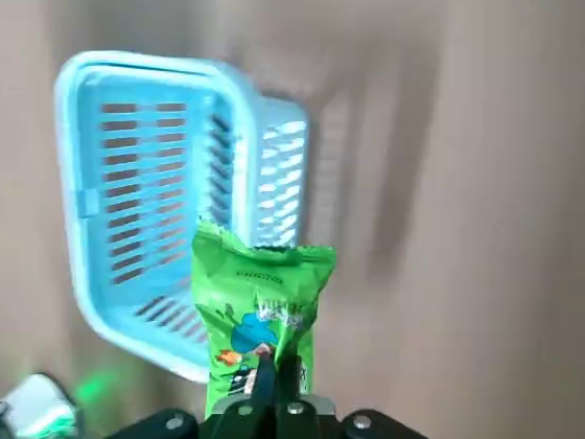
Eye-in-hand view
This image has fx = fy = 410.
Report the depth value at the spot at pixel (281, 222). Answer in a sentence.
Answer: In camera coordinates, the spot at pixel (281, 222) has a depth of 0.466 metres.
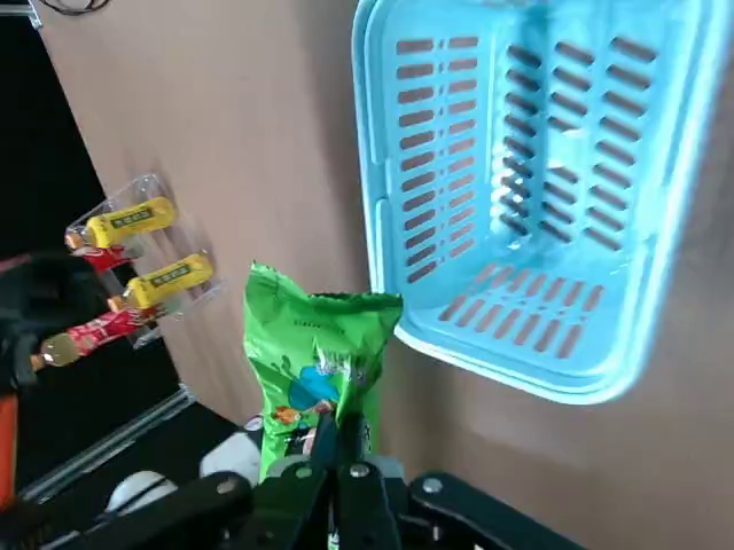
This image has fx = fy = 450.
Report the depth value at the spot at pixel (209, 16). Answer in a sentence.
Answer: In camera coordinates, the spot at pixel (209, 16) has a depth of 0.688 metres.
